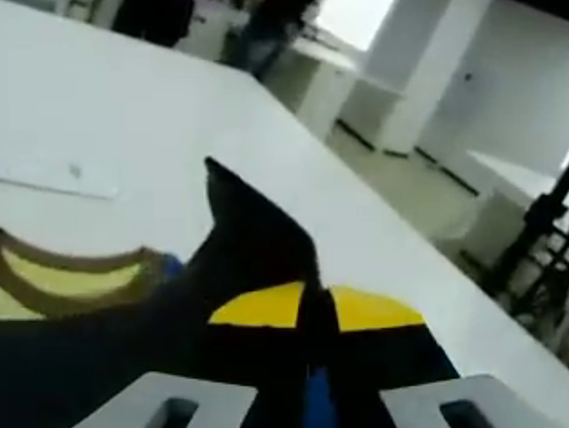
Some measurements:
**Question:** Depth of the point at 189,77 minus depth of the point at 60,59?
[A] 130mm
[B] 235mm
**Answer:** [B] 235mm

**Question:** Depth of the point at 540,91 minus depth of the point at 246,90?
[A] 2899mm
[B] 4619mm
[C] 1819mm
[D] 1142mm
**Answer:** [A] 2899mm

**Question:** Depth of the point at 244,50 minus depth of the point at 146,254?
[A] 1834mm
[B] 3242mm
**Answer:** [A] 1834mm

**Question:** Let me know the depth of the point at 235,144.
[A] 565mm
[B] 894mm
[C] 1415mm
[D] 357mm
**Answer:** [A] 565mm

